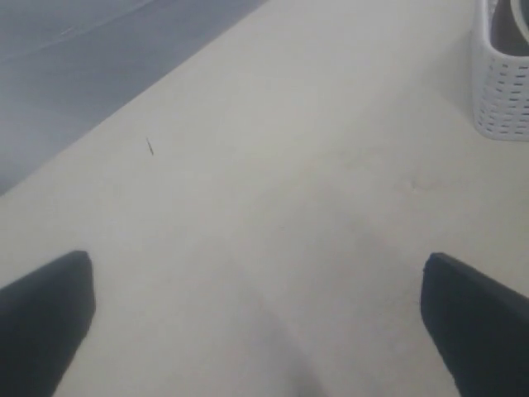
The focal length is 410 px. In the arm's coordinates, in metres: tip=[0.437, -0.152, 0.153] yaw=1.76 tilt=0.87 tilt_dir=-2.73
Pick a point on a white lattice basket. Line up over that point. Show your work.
White lattice basket: at (500, 74)
Where the gripper would land: (331, 348)
Offset right in the picture ≈ 0.119 m
Offset up in the picture ≈ 0.145 m
Picture right, in the arm's axes = (cos(yaw), sin(yaw)) = (cos(1.76), sin(1.76)) = (-0.188, 0.982)
Picture up, in the arm's axes = (-sin(yaw), cos(yaw)) = (-0.982, -0.188)
Move = offset right × picture right + offset up × picture up = 0.119 × (-0.188, 0.982) + 0.145 × (-0.982, -0.188) = (-0.165, 0.090) m
Target = tip + move = (0.437, -0.152) + (-0.165, 0.090) = (0.272, -0.062) m
Length of the move = √((-0.165)² + 0.090²) = 0.188 m
Already lined up (within 0.02 m)? 0.188 ≥ 0.02, so no
